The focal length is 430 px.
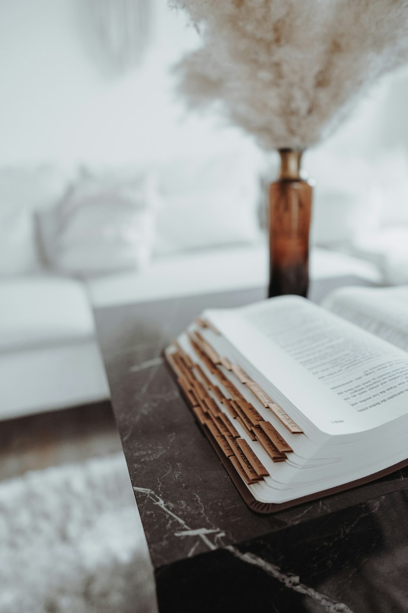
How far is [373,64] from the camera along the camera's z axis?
0.75 metres

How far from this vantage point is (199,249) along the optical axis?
2.01 meters

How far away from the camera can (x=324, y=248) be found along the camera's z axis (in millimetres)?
2062

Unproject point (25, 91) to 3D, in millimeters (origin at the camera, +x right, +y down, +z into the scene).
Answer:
(-871, -1046, 2107)

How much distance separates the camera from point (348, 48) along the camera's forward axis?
28.9 inches

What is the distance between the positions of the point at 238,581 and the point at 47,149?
88.9 inches

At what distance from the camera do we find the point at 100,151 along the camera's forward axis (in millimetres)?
2303

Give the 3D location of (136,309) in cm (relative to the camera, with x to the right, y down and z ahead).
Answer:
(-18, 1, 115)

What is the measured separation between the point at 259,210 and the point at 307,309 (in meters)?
1.50

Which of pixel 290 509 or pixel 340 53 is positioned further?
pixel 340 53

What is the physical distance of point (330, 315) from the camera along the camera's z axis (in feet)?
2.38

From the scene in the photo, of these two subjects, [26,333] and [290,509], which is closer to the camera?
[290,509]

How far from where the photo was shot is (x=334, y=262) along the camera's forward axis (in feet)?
5.52

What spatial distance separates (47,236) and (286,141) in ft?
4.19

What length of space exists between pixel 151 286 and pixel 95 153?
110 cm

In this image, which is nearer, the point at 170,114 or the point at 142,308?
the point at 142,308

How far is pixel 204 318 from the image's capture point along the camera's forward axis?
2.63ft

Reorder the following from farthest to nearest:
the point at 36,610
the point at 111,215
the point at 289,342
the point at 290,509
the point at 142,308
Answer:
1. the point at 111,215
2. the point at 142,308
3. the point at 36,610
4. the point at 289,342
5. the point at 290,509

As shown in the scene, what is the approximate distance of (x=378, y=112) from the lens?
2.83 metres

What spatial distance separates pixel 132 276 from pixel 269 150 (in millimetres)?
951

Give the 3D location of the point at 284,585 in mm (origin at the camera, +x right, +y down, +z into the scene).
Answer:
(82, 283, 440)

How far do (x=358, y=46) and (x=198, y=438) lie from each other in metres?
0.68

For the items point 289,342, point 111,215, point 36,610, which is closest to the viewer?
point 289,342
